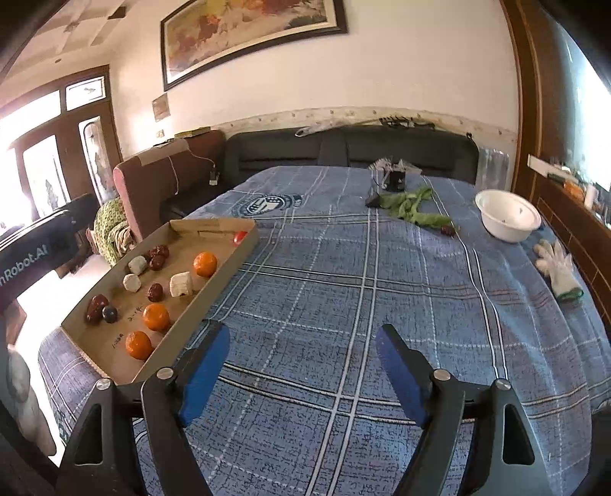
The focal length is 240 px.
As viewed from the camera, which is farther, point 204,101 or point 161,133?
point 161,133

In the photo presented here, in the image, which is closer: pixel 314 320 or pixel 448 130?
pixel 314 320

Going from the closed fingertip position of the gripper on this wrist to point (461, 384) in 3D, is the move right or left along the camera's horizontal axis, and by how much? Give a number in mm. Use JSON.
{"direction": "right", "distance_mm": 53}

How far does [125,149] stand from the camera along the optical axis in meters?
2.33

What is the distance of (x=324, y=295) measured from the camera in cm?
26.7

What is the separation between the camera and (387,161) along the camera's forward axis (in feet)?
3.16

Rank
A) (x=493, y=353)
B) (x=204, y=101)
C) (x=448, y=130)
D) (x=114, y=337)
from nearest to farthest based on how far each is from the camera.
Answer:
1. (x=493, y=353)
2. (x=114, y=337)
3. (x=448, y=130)
4. (x=204, y=101)

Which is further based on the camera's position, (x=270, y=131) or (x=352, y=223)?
(x=270, y=131)

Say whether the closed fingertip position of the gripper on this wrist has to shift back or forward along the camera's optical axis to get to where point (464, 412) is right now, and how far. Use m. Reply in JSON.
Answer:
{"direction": "back", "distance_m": 0.077}

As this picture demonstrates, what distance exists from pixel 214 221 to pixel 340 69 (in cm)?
149.6

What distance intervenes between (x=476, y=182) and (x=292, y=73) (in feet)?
4.97

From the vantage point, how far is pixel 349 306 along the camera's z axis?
248mm

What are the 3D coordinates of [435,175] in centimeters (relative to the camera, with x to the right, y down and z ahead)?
(75.2, -49.3, 109.8)

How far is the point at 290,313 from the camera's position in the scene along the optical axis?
0.815ft

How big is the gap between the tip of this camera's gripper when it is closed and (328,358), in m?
0.09

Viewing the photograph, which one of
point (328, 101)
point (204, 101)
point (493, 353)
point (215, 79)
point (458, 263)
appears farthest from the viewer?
point (204, 101)

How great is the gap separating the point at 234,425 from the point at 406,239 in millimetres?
330

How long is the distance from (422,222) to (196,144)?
171.8 cm

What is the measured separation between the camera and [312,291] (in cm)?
27.2

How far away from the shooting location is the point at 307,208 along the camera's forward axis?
0.46 m

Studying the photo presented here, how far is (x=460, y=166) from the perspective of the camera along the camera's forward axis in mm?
1002

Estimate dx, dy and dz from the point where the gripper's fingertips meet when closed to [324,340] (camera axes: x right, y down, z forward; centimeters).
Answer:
(2.0, 3.7, 8.4)

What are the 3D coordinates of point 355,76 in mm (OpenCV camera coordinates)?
(349, -1224, 1143)

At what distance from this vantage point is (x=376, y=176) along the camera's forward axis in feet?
2.00

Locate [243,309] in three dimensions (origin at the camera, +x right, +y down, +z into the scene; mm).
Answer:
(-66, 52, 257)

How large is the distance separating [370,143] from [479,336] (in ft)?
4.20

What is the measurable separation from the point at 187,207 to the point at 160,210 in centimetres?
24.4
